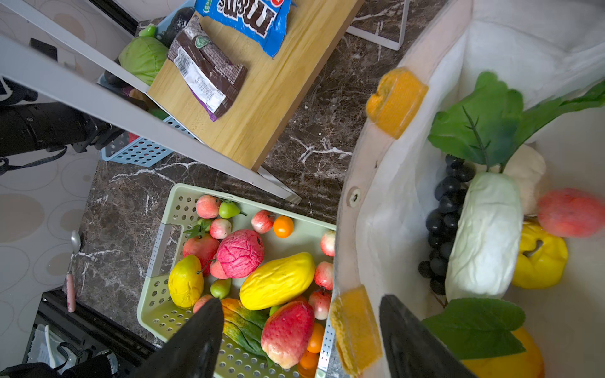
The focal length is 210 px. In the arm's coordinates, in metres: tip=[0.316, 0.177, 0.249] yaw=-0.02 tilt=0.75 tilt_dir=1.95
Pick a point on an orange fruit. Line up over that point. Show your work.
Orange fruit: pixel (314, 348)
Spot straight below the gripper: (355, 258)
Offset right in the image ≈ -0.055 m
Offset up in the image ≈ -0.103 m
Image right, in the arm's axes = (cos(yaw), sin(yaw)) = (cos(-0.02), sin(-0.02)) = (1.000, -0.020)
Image up, in the arm's axes = (-sin(yaw), cos(yaw)) = (0.020, 1.000)
Move = offset right × image right + offset up × image up = -0.055 × (1.000, -0.020) + (-0.103) × (0.020, 1.000) = (-0.057, -0.102) m
Goal = tip + move = (0.316, 0.177) + (-0.057, -0.102) = (0.259, 0.075) m
Length of the move = √((-0.057)² + (-0.102)²) = 0.117 m
Lined up before moving (within 0.02 m)? 0.117 ≥ 0.02, so no
